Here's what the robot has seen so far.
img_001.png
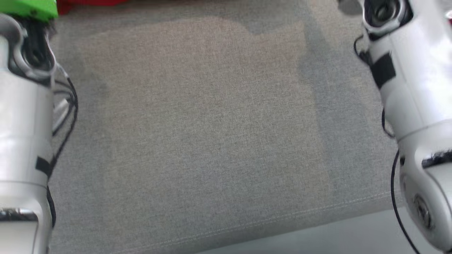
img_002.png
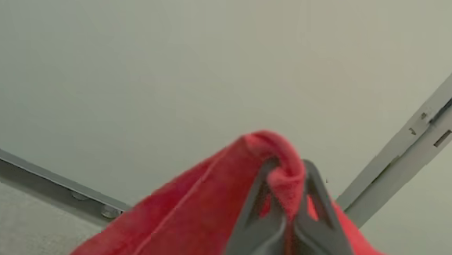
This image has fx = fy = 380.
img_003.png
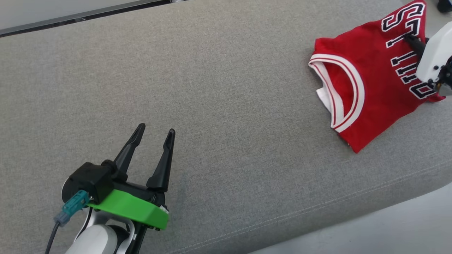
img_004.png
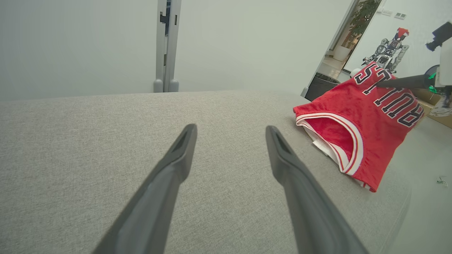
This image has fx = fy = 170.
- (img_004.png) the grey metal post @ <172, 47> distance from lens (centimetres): 70.8
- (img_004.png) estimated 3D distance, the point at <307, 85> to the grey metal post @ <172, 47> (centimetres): 100.0
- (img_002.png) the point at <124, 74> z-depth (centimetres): 59.9
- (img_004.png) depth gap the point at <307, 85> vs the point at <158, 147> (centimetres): 100.7
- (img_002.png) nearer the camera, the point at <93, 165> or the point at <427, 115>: point at <427, 115>
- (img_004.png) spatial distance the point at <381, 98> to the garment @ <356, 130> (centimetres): 7.9
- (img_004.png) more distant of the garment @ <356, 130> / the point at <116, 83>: point at <116, 83>
